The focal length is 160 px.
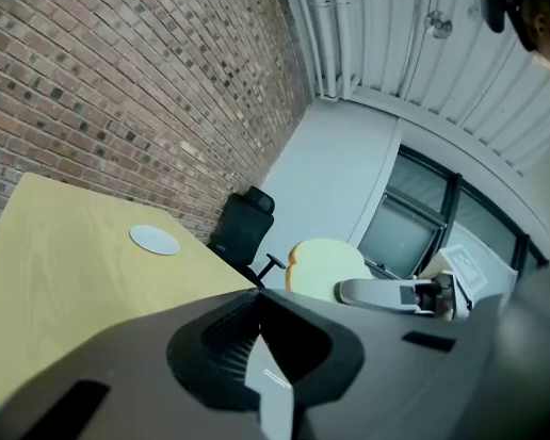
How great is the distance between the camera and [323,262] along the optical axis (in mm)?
193

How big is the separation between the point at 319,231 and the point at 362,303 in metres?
1.519

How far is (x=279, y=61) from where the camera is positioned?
1.034 m

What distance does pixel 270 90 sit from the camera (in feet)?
3.753

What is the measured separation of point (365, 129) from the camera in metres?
1.646

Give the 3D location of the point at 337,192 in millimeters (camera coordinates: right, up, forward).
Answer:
(654, 283, 1623)

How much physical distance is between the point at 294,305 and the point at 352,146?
200.0cm

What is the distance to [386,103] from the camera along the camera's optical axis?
4.882 ft

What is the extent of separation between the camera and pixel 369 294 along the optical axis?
13.6 cm

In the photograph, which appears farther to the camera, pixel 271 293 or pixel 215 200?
pixel 215 200

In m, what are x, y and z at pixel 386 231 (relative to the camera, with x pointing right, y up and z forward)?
(1.346, -0.155, 1.770)

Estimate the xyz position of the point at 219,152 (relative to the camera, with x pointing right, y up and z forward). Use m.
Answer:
(-0.405, 0.492, 1.068)

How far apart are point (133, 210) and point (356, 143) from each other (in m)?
2.070

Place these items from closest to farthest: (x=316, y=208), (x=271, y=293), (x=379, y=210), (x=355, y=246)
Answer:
(x=271, y=293) < (x=355, y=246) < (x=316, y=208) < (x=379, y=210)

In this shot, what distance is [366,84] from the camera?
5.134ft

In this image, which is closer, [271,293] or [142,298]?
[271,293]

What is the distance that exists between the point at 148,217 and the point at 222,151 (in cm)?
76.4

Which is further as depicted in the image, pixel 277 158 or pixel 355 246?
pixel 277 158

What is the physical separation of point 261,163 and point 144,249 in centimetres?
144.7

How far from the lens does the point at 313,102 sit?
1.869 metres

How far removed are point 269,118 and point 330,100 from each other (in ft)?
3.296

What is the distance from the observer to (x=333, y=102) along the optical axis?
1802 mm

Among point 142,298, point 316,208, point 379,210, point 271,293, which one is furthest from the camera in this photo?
point 379,210
